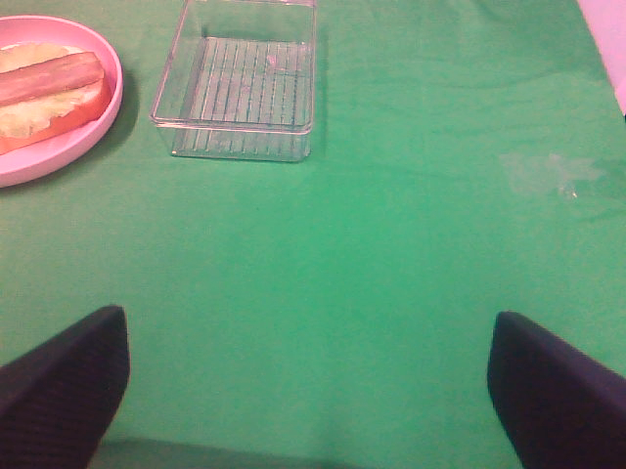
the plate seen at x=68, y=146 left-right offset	Left: 19.0 cm.
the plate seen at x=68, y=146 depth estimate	39.6 cm.
